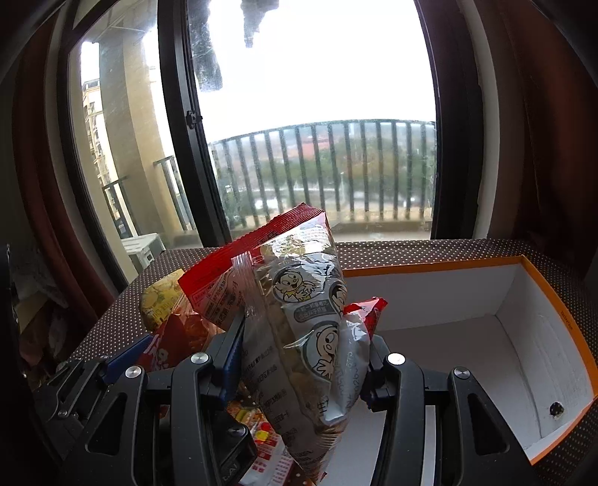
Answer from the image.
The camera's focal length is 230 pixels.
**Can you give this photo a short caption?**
Gripper holding a snack packet by a window

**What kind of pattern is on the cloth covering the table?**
Small pale dots on a dark background

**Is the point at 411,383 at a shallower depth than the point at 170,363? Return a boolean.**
true

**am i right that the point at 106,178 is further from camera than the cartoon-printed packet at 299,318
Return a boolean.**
true

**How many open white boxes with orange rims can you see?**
One

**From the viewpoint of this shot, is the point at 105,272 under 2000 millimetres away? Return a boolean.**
true

